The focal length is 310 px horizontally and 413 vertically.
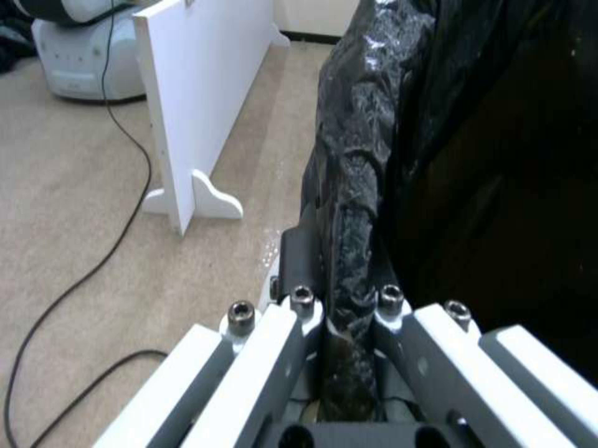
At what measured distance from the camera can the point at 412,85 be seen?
0.120 metres

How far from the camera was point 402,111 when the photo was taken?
11.8cm

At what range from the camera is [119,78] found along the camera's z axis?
129.4cm

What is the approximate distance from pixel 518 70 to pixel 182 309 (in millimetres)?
680

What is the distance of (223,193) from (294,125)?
0.540m

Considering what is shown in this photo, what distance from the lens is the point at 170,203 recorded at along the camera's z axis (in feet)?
2.452

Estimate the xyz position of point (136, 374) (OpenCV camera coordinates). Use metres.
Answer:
(-0.310, 0.216, 0.576)

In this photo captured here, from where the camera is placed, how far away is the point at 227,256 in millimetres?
797

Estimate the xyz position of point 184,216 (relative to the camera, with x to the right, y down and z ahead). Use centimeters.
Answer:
(-30.0, -1.3, 79.9)

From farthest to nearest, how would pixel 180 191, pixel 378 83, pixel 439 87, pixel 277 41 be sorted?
pixel 277 41
pixel 180 191
pixel 439 87
pixel 378 83

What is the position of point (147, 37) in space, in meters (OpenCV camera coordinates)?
(-0.287, -0.263, 0.571)

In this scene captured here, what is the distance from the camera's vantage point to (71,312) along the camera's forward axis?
65.5cm

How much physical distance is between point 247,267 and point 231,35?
722 millimetres

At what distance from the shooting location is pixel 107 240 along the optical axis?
2.642 feet

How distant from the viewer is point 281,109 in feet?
4.618

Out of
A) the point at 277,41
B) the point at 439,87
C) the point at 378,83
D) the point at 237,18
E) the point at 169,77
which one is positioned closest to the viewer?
the point at 378,83

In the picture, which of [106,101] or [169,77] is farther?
[106,101]

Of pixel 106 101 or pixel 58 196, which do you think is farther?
pixel 106 101

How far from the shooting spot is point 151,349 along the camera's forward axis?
0.611 metres

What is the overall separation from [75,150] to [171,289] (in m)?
0.688

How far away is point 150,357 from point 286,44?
187.9 centimetres

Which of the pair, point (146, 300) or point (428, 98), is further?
point (146, 300)

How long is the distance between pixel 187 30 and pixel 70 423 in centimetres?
66.5
